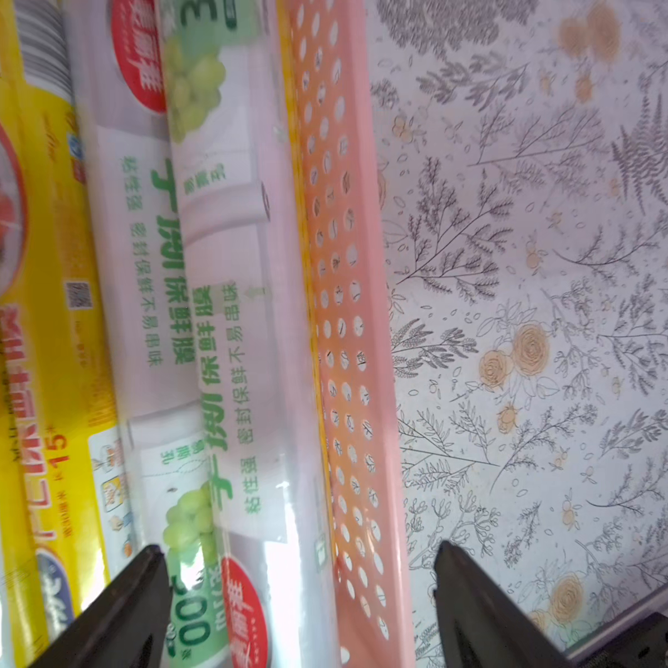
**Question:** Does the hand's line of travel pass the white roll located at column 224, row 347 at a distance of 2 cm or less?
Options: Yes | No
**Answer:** No

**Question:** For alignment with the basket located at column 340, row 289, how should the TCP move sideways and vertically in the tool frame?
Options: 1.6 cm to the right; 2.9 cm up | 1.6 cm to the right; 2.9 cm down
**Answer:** 1.6 cm to the right; 2.9 cm up

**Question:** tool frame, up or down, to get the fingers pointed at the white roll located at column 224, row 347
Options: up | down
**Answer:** up

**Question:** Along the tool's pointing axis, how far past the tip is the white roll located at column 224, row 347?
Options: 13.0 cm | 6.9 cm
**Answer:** 6.9 cm

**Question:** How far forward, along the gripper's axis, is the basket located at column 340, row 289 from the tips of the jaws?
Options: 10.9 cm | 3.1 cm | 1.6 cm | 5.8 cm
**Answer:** 10.9 cm

